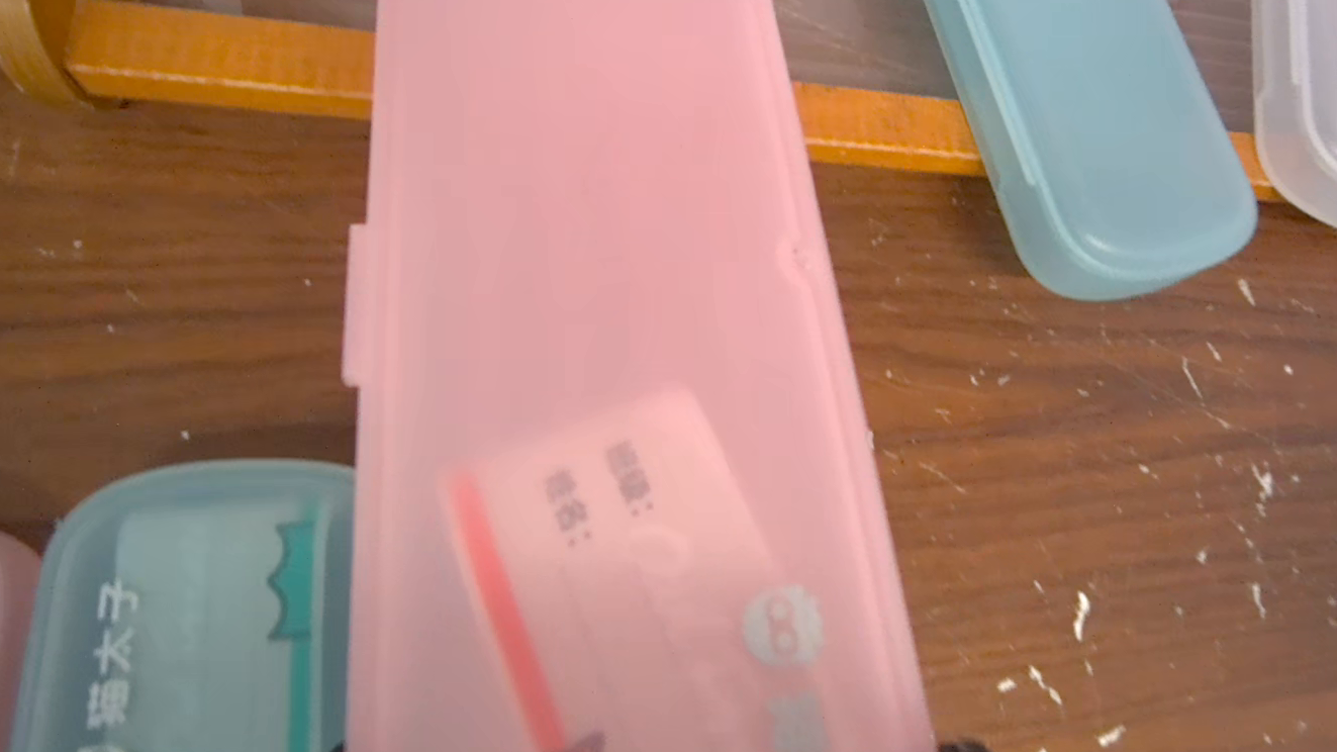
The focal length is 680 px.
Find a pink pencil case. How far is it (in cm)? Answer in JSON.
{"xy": [637, 729], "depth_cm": 8.9}
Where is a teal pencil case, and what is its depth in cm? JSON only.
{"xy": [1122, 189], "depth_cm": 19.8}
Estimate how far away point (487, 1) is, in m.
0.125
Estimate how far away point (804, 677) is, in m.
0.092
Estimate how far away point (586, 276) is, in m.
0.110
